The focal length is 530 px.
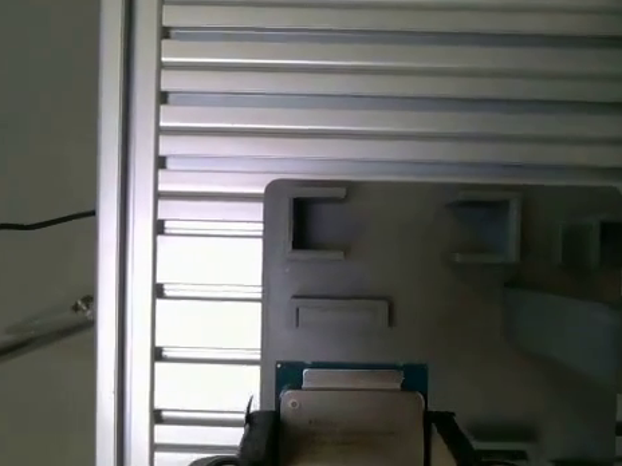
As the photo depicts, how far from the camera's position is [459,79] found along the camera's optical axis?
0.329 metres

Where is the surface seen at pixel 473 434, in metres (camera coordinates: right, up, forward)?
(0.099, -0.123, 0.315)

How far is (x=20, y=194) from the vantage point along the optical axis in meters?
1.159

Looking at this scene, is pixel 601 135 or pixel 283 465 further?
pixel 601 135

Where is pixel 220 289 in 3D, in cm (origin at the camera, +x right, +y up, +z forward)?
(-5.6, -3.5, 32.7)

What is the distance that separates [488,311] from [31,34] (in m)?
1.216

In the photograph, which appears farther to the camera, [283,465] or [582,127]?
[582,127]

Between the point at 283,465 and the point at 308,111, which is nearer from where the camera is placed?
the point at 283,465

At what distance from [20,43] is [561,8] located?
1.186 m

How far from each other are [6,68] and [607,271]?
49.65 inches

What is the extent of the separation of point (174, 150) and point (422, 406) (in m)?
0.235

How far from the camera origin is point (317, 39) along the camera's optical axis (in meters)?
0.331

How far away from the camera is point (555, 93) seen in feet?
1.074

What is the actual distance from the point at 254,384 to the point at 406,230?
13.3 centimetres

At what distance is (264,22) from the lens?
332 mm

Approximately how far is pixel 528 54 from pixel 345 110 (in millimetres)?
117

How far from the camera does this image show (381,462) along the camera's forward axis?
0.150 meters

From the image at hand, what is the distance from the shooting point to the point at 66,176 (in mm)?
1159

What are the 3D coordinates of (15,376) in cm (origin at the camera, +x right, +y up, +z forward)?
(-66.0, -32.2, 115.3)

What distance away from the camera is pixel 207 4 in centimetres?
33.3

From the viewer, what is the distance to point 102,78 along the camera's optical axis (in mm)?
332
